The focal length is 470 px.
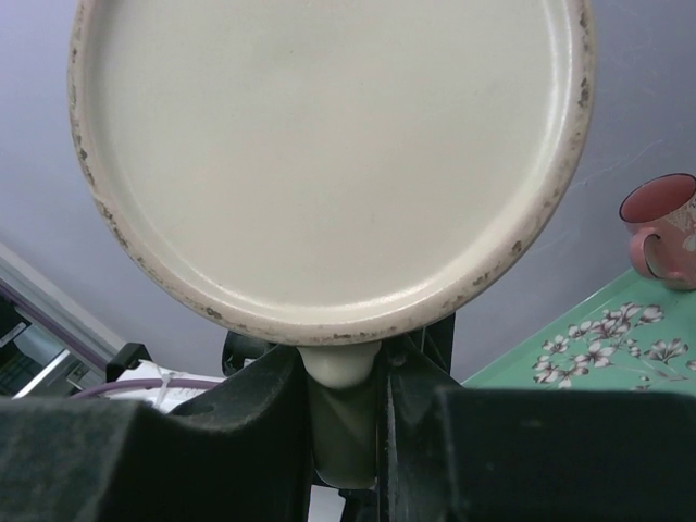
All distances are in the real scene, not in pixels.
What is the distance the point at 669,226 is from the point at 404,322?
1.763 feet

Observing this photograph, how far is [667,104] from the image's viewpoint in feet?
2.000

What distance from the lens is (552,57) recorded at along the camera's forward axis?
80 mm

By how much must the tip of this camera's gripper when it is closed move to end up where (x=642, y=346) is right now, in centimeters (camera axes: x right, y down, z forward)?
(34.7, 8.2, 38.5)

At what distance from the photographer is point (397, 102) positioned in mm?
84

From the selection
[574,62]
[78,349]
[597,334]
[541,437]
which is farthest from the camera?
[78,349]

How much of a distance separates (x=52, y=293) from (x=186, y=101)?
2.440ft

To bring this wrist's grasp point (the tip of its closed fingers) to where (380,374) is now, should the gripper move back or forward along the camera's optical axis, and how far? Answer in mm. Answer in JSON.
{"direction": "back", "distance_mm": 59}

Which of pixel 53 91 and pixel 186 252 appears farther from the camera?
pixel 53 91

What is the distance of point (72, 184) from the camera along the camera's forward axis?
66.3cm

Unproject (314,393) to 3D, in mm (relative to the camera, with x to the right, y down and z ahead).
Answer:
(-7, 29, 103)

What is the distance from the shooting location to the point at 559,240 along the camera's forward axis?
67.7 centimetres

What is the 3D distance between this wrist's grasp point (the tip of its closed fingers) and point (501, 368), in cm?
58.5

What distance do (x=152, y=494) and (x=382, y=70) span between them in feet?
0.243

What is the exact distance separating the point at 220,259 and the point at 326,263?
0.020 meters

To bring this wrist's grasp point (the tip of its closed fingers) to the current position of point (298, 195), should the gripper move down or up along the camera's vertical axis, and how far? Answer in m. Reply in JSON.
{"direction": "up", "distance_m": 0.031}

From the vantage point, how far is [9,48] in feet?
1.980

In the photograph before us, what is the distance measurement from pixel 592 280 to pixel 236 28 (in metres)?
0.730

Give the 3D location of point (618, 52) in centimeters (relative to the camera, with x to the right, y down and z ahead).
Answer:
(34.8, -26.8, 58.6)

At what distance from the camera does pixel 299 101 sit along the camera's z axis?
0.087 metres

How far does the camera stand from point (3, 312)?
75.4cm

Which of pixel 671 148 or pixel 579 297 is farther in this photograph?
pixel 579 297

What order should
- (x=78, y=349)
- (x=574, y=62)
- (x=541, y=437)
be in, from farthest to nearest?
1. (x=78, y=349)
2. (x=574, y=62)
3. (x=541, y=437)

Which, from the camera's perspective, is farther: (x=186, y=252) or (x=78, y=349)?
(x=78, y=349)

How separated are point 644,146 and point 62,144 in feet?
2.591

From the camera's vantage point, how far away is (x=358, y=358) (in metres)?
0.095

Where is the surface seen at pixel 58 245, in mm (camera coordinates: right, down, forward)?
(-416, -23, 697)
